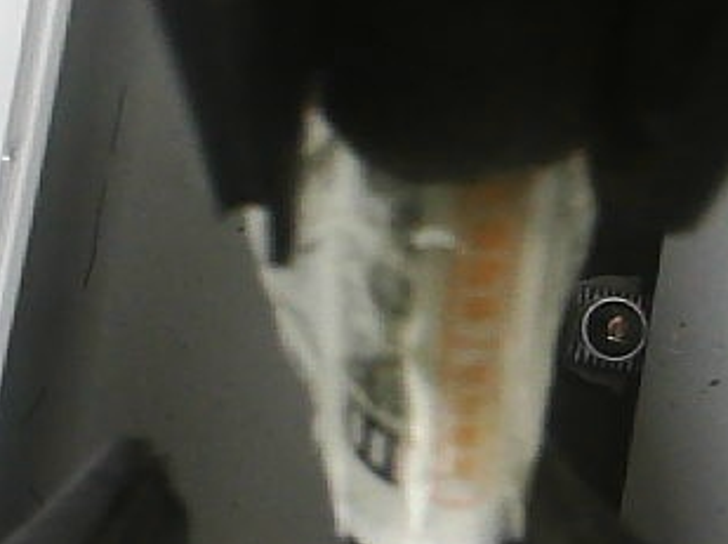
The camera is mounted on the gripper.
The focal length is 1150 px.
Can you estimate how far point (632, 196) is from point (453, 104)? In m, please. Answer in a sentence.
The distance of point (453, 104) from point (632, 196) is about 0.016 m.
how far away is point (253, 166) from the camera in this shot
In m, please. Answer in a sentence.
The camera sees point (253, 166) at a depth of 0.068 m.
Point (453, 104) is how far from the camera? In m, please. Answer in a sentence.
The camera is separated from point (453, 104) by 0.060 m.
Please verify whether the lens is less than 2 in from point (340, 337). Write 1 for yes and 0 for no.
0
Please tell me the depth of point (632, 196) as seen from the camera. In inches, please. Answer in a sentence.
Point (632, 196) has a depth from the camera of 2.8 in.
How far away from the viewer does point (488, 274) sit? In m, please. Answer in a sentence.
The distance from the camera to point (488, 274) is 0.074 m.
